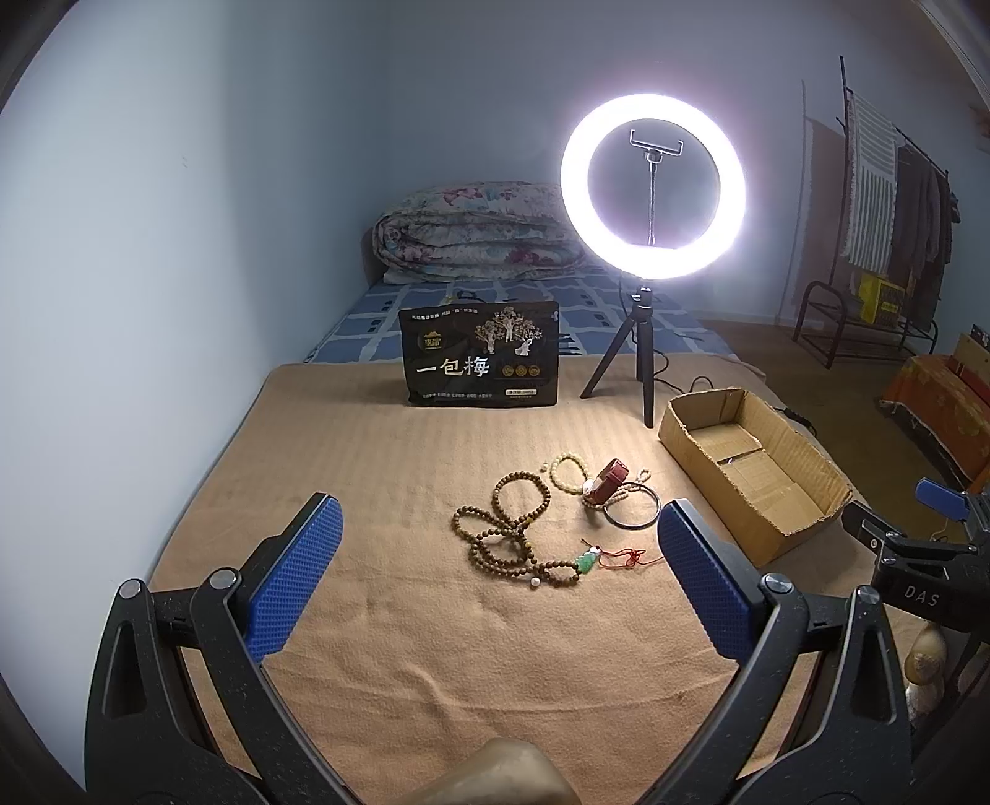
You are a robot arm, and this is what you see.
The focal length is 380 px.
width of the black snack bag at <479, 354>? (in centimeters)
Approximately 16.0 cm
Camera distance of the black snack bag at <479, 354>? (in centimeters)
Approximately 57.0 cm
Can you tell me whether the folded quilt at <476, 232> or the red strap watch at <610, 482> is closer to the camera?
The red strap watch
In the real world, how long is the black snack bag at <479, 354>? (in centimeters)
Approximately 23.5 cm
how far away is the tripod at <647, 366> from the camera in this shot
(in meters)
Approximately 0.537 m
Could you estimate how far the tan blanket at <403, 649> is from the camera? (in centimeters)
Approximately 26.8 cm
